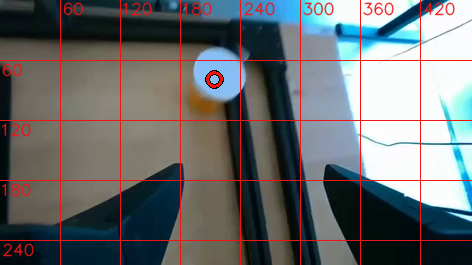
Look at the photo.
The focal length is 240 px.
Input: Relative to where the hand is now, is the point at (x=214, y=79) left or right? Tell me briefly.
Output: Looks like left.
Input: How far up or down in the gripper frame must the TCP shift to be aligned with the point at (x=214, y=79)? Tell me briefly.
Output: 2.6 cm up in the wrist view.
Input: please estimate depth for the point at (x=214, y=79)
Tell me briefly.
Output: Roughly 19.8 cm.
